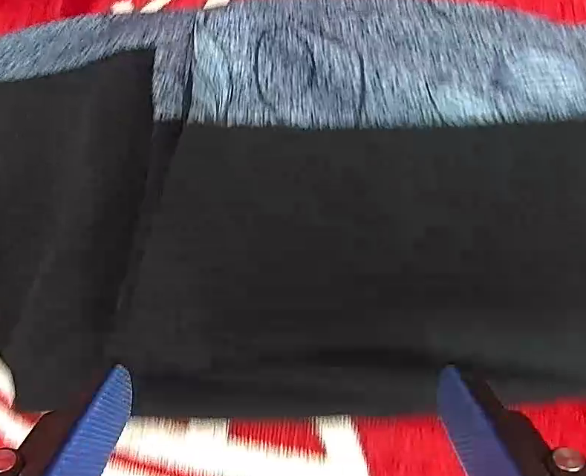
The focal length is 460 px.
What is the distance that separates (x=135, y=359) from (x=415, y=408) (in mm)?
108

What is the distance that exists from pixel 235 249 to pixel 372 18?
0.354ft

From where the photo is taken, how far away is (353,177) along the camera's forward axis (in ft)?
0.550

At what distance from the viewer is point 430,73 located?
0.526ft

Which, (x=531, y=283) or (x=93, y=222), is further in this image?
(x=93, y=222)

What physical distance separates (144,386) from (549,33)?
22.1 cm

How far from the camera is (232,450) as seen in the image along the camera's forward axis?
17.3 cm

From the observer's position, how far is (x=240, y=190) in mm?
177

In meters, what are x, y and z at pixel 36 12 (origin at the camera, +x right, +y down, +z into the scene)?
(-0.194, -0.172, 0.276)

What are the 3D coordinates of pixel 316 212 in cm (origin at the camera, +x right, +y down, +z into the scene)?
(0.8, -0.9, 16.7)

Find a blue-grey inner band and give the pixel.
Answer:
[428,73]

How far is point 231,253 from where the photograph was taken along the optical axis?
0.557 ft

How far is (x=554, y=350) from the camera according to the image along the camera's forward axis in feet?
0.474

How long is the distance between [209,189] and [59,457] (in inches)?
4.94

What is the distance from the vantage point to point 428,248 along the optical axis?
15.8 cm

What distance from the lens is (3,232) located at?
0.199m
